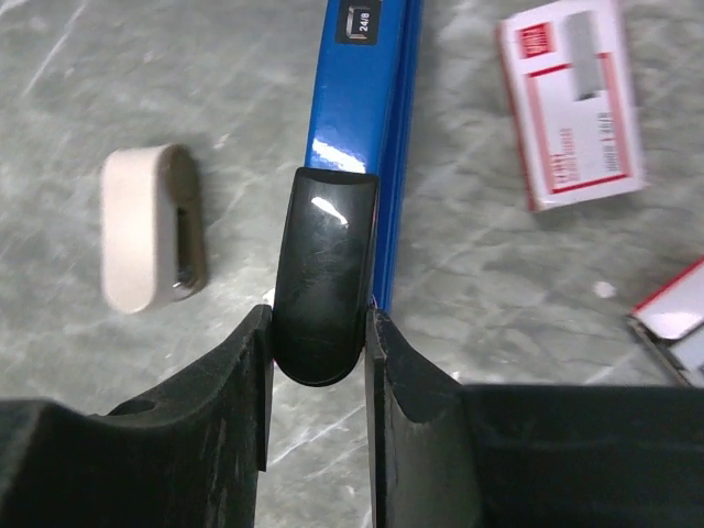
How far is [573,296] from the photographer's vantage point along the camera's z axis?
0.19m

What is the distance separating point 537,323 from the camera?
7.66 inches

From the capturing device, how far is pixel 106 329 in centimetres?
22.3

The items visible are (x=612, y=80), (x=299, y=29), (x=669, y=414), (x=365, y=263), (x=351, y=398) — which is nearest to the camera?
(x=669, y=414)

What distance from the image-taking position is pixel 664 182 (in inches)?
7.04

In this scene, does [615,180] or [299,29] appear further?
[299,29]

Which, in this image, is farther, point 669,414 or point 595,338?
point 595,338

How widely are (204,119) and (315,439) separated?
5.87 inches

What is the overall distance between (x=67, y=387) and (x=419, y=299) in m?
0.18

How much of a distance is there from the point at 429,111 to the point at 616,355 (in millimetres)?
123

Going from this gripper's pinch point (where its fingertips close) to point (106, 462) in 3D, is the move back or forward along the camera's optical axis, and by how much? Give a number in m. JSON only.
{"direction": "back", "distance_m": 0.103}

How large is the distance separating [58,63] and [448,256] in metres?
0.19

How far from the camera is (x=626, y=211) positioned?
0.18 metres

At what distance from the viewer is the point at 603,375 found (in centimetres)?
19.4

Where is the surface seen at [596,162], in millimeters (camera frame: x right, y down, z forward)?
(85, -35, 166)

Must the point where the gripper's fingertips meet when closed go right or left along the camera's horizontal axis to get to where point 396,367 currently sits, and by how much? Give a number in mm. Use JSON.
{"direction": "right", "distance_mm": 17}

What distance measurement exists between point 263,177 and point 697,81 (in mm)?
166

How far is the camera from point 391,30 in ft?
0.47

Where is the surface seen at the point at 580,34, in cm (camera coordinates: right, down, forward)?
(7.7, -7.7, 16.0)

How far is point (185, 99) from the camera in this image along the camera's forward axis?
7.81 inches

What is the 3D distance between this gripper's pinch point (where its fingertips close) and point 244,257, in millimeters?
72

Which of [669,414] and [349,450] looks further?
[349,450]

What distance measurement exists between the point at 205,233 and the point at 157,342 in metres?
0.06

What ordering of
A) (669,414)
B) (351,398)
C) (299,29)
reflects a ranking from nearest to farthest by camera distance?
(669,414) → (299,29) → (351,398)

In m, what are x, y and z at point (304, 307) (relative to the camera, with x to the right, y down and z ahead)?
(-0.014, 0.012, 0.136)

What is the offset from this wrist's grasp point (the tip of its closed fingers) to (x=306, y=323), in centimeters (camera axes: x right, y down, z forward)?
(-0.5, -0.1, -1.3)

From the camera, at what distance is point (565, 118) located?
0.540 ft
